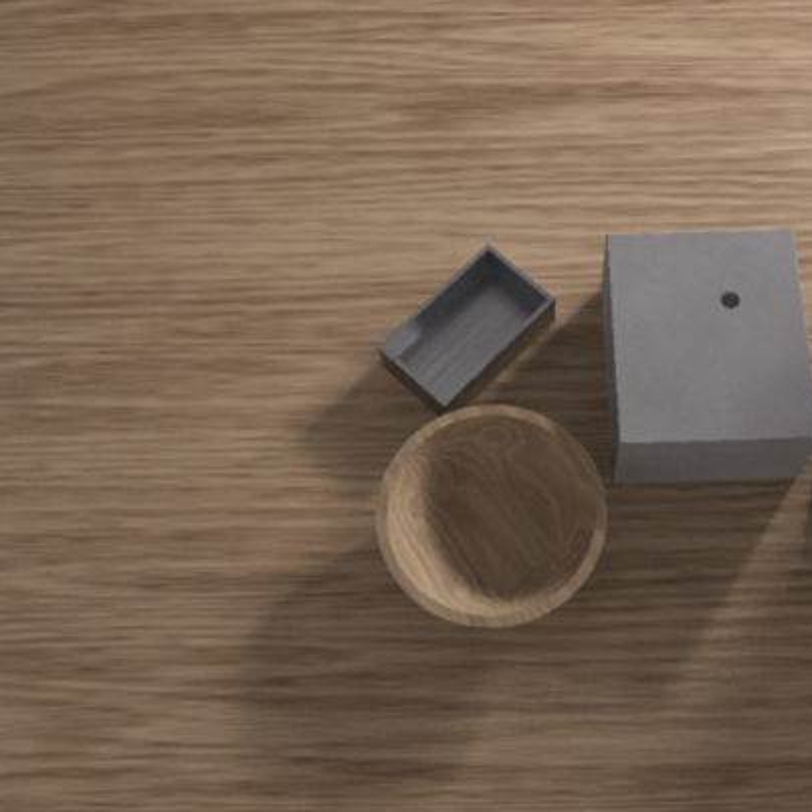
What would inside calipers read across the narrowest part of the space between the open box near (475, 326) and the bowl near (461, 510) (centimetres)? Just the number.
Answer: 1.2
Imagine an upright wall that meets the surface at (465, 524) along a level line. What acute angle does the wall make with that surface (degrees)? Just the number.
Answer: 90
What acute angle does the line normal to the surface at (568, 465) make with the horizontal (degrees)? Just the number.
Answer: 32
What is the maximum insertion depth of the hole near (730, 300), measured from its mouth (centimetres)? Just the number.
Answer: 0.4
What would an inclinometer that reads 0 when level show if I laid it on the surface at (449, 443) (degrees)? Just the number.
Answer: 58
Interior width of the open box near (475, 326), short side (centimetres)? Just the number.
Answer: 3.9
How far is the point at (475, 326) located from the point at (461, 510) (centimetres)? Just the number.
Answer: 9.4
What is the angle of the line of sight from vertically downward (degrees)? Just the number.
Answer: 23
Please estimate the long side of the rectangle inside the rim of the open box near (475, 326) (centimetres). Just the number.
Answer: 7.0
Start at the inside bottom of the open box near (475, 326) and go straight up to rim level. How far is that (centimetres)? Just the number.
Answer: 2.1
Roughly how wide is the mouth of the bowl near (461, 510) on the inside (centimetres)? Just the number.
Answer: 8.9
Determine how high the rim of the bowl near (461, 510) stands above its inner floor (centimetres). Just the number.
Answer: 3.1
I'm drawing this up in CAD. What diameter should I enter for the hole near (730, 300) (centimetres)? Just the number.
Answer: 0.9
